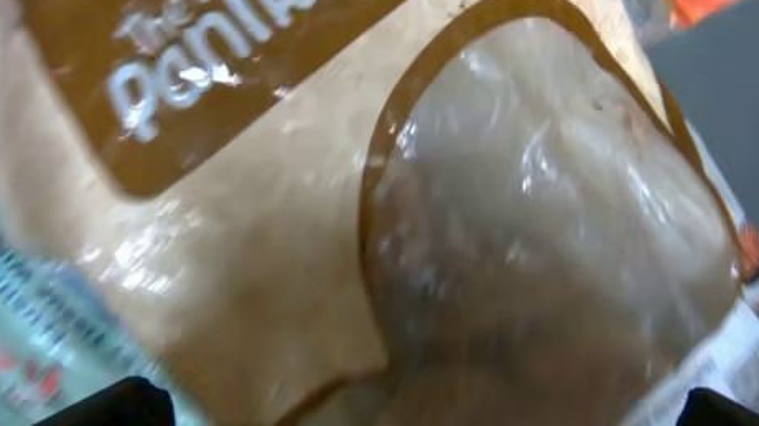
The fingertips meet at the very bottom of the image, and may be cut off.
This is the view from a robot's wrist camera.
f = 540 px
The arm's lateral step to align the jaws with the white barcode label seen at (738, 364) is 7.7 cm to the right.
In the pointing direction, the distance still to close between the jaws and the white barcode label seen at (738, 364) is 2.8 cm.
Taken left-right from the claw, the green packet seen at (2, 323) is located 9.7 cm to the left.
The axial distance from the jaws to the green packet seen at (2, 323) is 3.0 cm.
